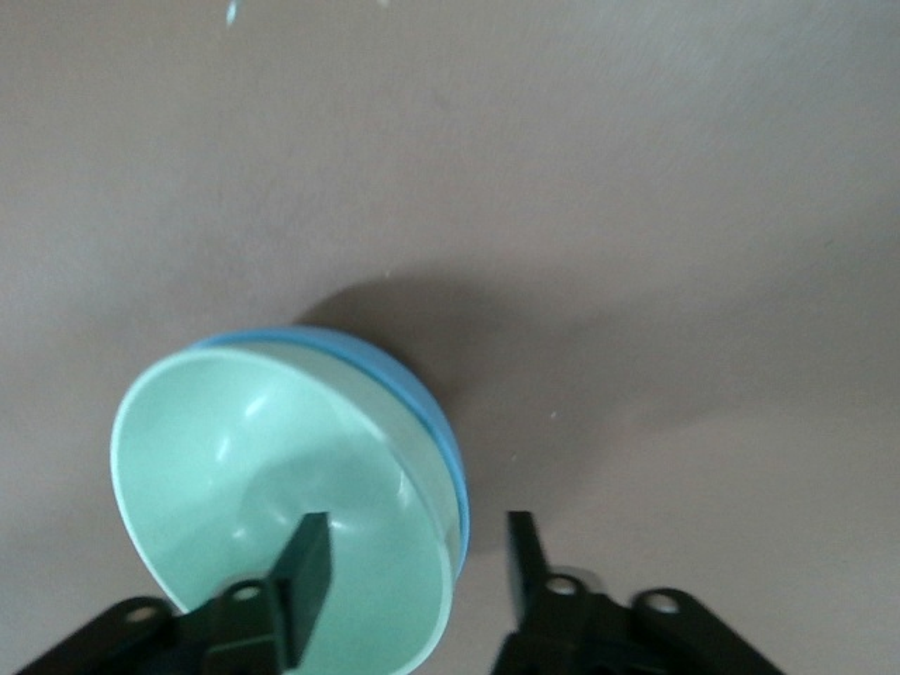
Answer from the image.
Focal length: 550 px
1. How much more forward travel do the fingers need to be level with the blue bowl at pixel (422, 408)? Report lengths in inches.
about 0.6 in
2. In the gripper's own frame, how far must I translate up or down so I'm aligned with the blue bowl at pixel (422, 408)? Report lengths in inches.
up: 1.4 in
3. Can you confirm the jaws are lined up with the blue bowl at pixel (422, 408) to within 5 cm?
yep
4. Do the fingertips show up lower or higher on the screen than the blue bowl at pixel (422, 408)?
lower
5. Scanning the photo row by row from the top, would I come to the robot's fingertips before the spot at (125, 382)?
nope
